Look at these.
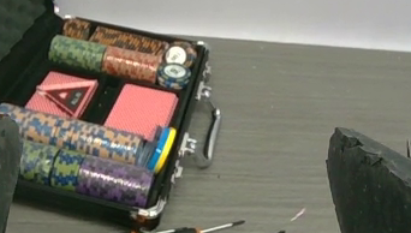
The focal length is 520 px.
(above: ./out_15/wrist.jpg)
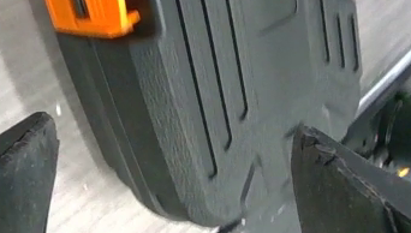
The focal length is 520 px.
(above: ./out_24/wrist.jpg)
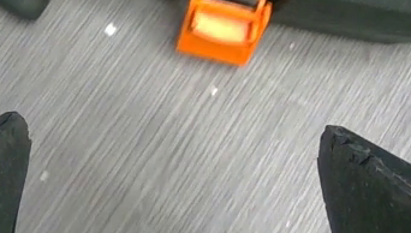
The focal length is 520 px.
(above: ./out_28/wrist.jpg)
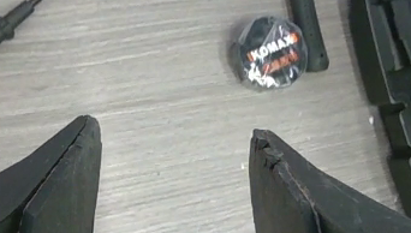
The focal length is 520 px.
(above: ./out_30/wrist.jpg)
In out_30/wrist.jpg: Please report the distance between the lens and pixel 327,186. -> About 9.8 cm
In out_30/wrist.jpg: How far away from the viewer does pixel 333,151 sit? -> About 39.4 cm
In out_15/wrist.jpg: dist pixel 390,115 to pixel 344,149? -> About 58.8 cm
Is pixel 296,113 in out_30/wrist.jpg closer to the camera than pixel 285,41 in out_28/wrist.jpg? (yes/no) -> No
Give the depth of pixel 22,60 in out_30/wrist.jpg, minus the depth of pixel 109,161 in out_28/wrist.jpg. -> 6.8 cm
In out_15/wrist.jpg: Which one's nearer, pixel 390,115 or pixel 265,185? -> Pixel 265,185
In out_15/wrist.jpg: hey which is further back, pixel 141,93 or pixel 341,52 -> Pixel 341,52
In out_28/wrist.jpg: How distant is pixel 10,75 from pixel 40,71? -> About 1.5 cm
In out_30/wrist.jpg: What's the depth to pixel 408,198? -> About 39.2 cm
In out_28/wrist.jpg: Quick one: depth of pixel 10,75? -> About 25.6 cm
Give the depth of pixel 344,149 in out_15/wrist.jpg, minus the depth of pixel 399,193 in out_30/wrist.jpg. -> -26.6 cm
